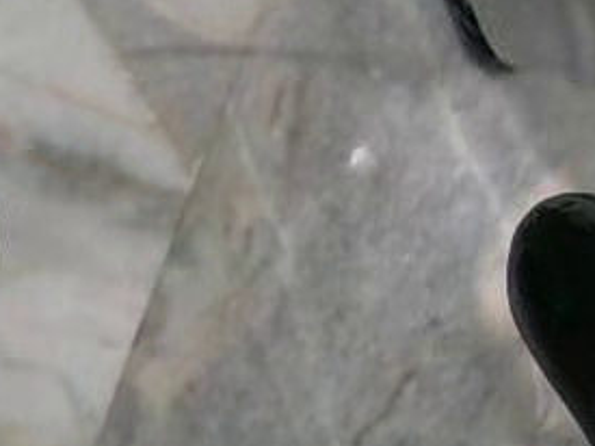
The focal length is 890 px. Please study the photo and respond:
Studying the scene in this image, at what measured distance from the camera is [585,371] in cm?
9.5

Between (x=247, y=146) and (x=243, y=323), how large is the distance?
140 mm

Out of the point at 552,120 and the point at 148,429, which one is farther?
the point at 148,429

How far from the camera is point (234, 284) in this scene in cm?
65.8

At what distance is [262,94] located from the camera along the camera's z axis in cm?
60.4

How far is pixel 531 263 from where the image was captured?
0.344ft

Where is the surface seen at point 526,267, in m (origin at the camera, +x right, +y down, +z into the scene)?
(0.027, 0.005, 0.106)

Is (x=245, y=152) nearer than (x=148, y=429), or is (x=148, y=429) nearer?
(x=245, y=152)

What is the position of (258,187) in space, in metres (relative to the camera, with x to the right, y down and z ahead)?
(-0.028, -0.026, 0.628)

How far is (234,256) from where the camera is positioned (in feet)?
2.13

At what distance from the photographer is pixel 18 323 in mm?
689

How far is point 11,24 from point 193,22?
13.2cm

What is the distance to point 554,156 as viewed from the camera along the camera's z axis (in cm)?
60.0

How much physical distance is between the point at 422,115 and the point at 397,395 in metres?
0.22

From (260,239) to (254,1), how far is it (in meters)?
0.17

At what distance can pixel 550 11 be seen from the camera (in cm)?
27.7

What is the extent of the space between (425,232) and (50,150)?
27.7 cm

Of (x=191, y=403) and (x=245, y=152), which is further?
(x=191, y=403)

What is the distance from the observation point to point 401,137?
60.6 centimetres

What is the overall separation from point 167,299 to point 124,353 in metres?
0.06

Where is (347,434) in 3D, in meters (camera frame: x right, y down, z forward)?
(0.037, 0.163, 0.693)
